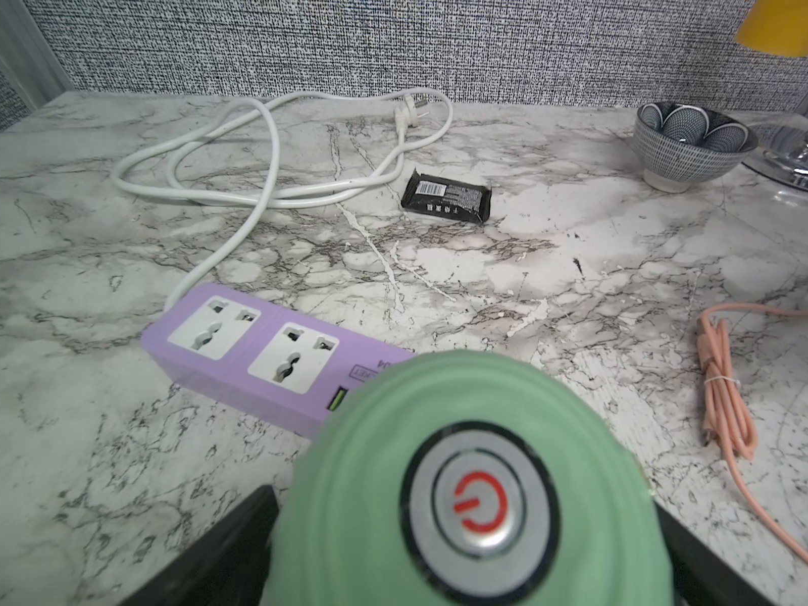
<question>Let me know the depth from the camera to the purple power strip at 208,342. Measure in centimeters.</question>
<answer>17.3</answer>
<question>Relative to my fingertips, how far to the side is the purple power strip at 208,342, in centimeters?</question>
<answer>left: 11.8</answer>
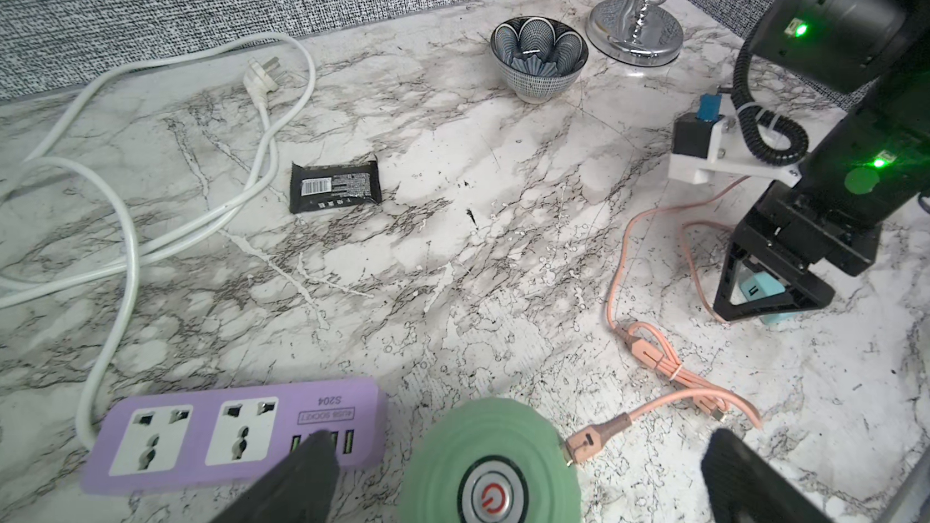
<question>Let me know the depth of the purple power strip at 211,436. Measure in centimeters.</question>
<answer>21.8</answer>
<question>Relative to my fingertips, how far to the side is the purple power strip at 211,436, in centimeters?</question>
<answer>left: 17.8</answer>
